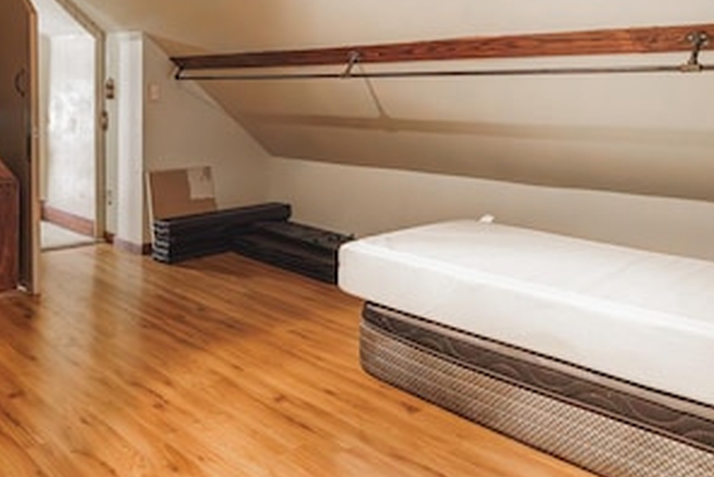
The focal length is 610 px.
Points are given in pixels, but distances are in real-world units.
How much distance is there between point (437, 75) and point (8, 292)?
9.23ft

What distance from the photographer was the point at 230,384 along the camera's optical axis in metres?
2.79

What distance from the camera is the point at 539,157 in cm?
366

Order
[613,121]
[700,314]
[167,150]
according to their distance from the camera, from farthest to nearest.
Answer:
1. [167,150]
2. [613,121]
3. [700,314]

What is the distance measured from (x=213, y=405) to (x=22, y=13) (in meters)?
2.49

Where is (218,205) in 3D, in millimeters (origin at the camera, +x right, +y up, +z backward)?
(-1161, 277, -4983)

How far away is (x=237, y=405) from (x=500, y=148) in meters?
2.11

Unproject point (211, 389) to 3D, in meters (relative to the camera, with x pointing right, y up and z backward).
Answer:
(-0.65, -0.63, -2.72)

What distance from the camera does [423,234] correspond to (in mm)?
3093

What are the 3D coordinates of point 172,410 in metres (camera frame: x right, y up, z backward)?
(-0.76, -0.68, -2.52)

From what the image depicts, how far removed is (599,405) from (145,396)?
1.69m

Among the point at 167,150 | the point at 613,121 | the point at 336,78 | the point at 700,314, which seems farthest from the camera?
the point at 167,150

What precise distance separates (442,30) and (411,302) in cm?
131

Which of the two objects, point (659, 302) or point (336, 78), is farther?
point (336, 78)

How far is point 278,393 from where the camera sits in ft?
9.03

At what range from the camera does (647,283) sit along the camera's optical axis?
99.3 inches

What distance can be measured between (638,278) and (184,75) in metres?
3.28

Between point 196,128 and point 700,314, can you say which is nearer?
point 700,314

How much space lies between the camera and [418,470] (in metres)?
2.34

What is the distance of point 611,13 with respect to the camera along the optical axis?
2.53 metres

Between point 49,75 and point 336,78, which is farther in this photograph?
point 49,75

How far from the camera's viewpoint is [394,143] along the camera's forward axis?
419 cm

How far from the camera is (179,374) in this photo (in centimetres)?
281
